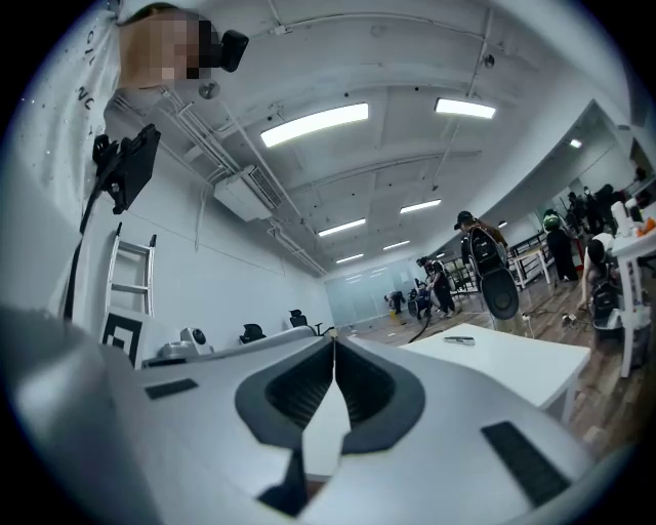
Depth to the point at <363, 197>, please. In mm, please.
4099 millimetres
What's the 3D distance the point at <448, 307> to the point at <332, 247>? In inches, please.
177.7 inches
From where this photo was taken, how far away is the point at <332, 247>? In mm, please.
6253 millimetres
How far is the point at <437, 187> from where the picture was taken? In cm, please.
304.4 centimetres
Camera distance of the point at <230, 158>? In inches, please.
68.4 inches
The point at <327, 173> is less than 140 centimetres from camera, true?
no
